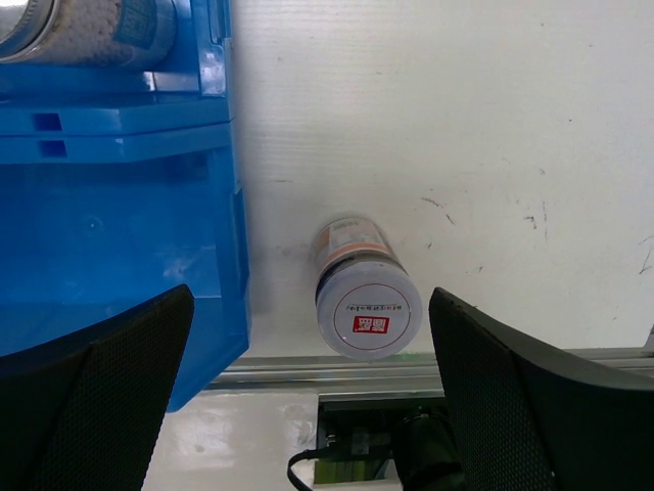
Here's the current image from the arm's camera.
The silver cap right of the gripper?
No.
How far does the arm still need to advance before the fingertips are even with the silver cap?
Around 4.2 centimetres.
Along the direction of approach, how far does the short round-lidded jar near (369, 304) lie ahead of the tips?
Around 3.9 centimetres.
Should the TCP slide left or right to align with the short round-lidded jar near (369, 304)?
Right.
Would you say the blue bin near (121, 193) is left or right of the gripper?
Left.
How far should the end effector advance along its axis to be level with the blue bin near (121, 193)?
Around 12.8 centimetres.
